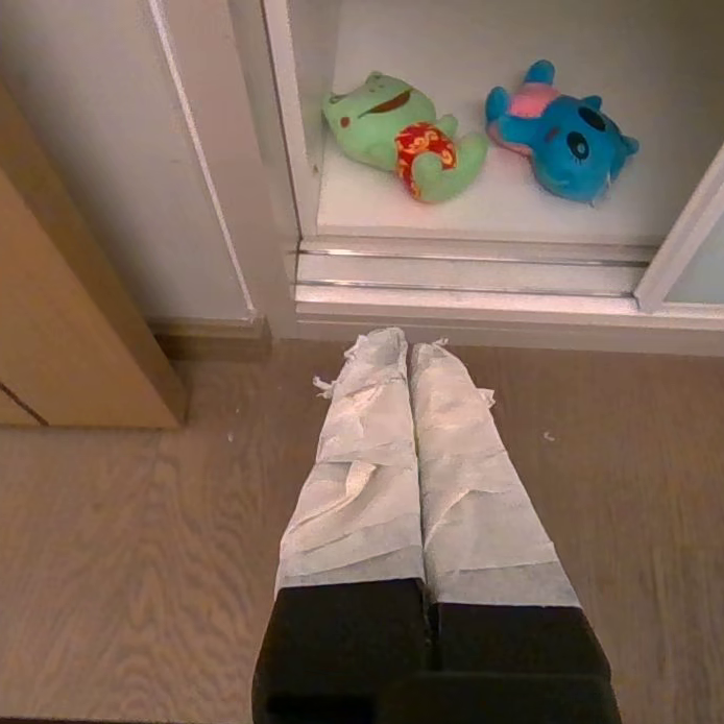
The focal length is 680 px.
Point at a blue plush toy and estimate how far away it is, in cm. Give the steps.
Location: (560, 129)
Opposite edges: (518, 89), (610, 183)
Apparent span = sqrt((610 - 518)**2 + (183 - 89)**2) = 132 px
Real span ~ 15.3 cm
Distance from the camera = focal length * real span / apparent span = 680 * 15.3 / 132 = 78.8 cm
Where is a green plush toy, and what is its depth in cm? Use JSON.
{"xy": [404, 137], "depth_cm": 75.2}
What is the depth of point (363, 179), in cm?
81.7
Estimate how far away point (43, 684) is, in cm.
67.6
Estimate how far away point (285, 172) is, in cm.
68.1
